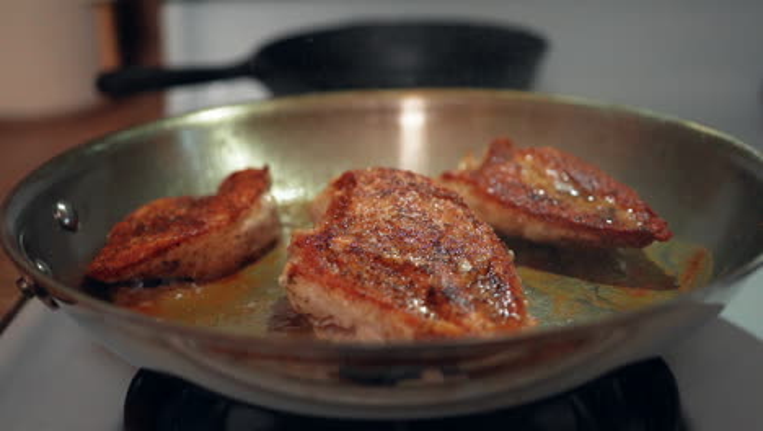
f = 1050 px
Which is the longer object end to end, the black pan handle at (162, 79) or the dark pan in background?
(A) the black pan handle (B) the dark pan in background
B
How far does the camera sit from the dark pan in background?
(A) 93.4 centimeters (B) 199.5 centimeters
A
